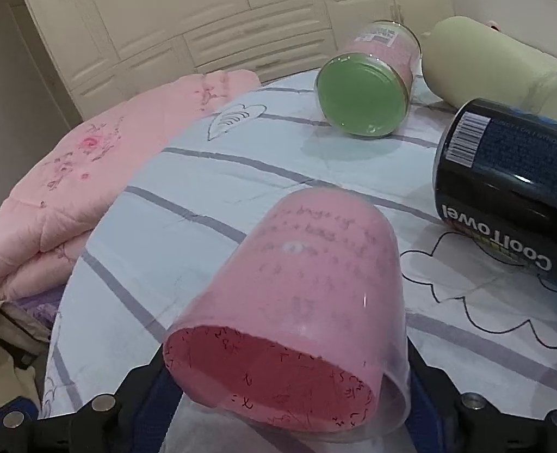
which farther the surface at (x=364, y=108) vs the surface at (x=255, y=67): the surface at (x=255, y=67)
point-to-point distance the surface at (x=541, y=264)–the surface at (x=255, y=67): 1.895 meters
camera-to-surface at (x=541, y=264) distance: 0.098 meters
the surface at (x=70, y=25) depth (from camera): 1.398 meters
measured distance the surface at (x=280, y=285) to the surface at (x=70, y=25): 2.144 meters
